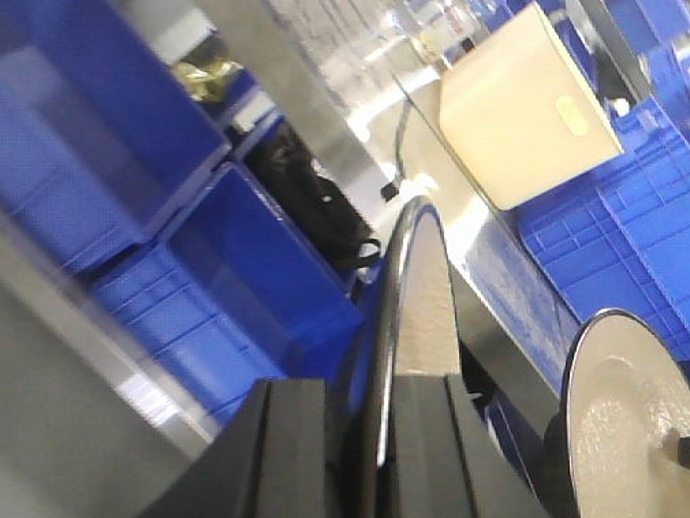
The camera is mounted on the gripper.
Prompt: Give me the depth of point (593, 278). In centimeters, please. No need to be exact.
Response: From where the picture was taken, point (593, 278) is about 120 centimetres away.

Prompt: Give me the depth of point (64, 423). In centimeters, please. No need to be exact.
Response: From where the picture was taken, point (64, 423) is about 128 centimetres away.

Prompt: Give me the depth of point (41, 327). In centimeters, please. No need to be exact.
Response: From where the picture was taken, point (41, 327) is about 134 centimetres away.

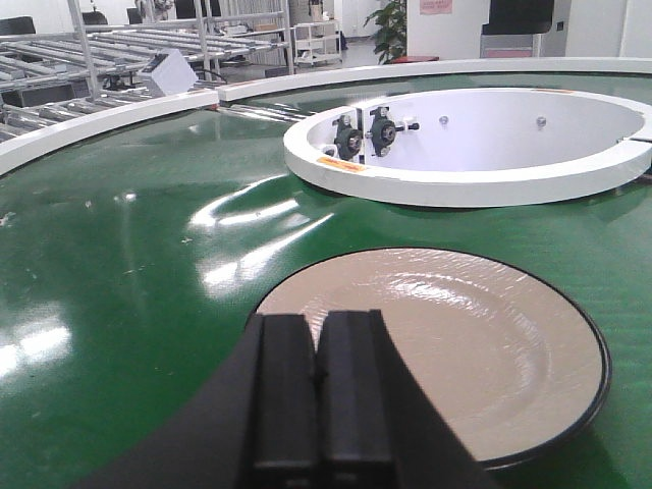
Prompt: Give me the depth of point (567, 182). In centimeters, please. No need to be exact.
Response: From where the picture was taken, point (567, 182) is about 58 centimetres away.

Prompt: Give me the depth of point (79, 144). In centimeters, please. No need to be exact.
Response: From where the picture was taken, point (79, 144) is about 107 centimetres away.

Prompt: Give me the depth of point (95, 75). In centimeters, please. No need to be exact.
Response: From where the picture was taken, point (95, 75) is about 189 centimetres away.

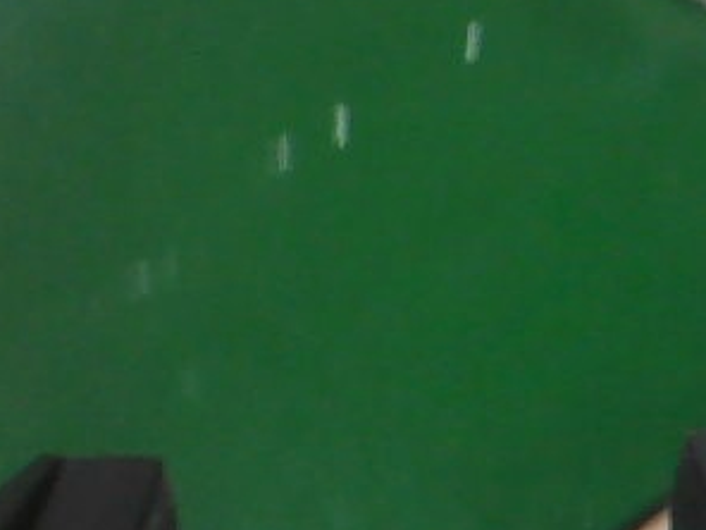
Prompt: Give me the depth of point (17, 290). In centimeters, please. No need to be exact.
Response: From where the picture was taken, point (17, 290) is about 46 centimetres away.

Prompt: Give me the depth of point (230, 282). In centimeters, please. No need to be exact.
Response: From where the picture was taken, point (230, 282) is about 45 centimetres away.

Prompt: Give me the depth of point (404, 416). In centimeters, please. No need to be exact.
Response: From where the picture was taken, point (404, 416) is about 41 centimetres away.

